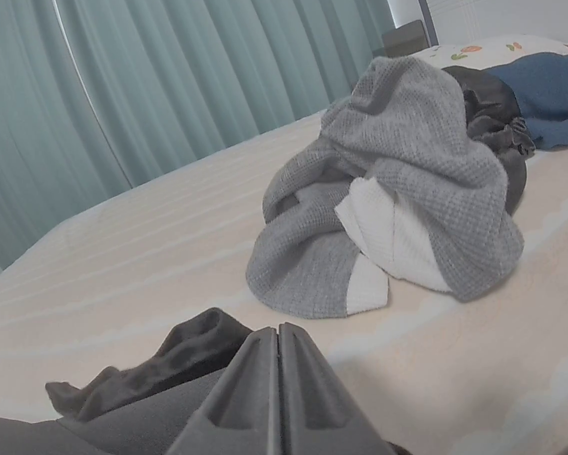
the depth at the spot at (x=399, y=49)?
About 105.1 cm.
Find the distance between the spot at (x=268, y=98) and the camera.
About 120.5 cm.
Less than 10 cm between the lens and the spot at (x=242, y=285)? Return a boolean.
False
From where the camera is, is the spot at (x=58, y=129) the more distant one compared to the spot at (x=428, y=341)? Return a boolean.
True
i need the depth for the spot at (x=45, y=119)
About 106.1 cm.
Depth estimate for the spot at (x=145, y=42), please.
About 98.7 cm.
